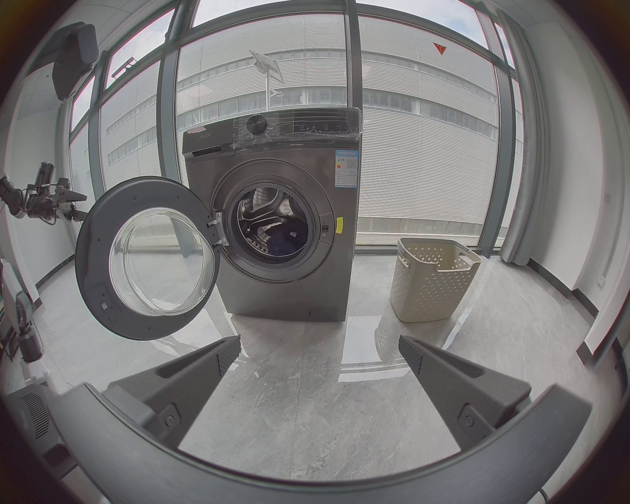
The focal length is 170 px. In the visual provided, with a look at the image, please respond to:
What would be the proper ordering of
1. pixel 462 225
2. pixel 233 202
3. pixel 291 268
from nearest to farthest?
1. pixel 233 202
2. pixel 291 268
3. pixel 462 225

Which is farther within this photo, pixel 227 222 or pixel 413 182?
pixel 413 182

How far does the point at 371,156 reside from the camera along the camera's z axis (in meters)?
1.063

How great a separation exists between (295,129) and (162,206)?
419mm

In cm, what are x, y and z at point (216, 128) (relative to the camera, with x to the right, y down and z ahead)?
(-30.9, -38.2, 41.0)

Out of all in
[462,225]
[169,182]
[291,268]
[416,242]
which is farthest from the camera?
[462,225]

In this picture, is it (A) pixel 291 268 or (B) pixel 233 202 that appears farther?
(A) pixel 291 268

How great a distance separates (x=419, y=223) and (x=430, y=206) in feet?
0.562

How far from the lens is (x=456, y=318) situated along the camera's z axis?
70.7 cm

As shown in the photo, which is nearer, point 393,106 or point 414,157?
point 393,106

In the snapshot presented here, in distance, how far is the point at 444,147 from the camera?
3.216ft

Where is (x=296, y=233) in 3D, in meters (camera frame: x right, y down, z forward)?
(-0.070, -0.069, 0.626)

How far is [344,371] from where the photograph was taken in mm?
551

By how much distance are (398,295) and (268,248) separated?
631mm

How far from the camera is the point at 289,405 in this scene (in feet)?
1.437

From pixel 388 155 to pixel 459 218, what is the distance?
89.3 cm

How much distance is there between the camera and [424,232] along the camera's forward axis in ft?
4.380

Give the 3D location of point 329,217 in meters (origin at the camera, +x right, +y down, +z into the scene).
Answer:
(0.042, -0.109, 0.537)

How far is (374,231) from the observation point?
4.423 feet

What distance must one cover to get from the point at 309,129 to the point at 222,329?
87.8 cm

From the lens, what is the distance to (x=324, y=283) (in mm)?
652

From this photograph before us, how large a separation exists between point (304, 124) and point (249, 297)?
688 millimetres

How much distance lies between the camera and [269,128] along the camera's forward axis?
16.14 inches
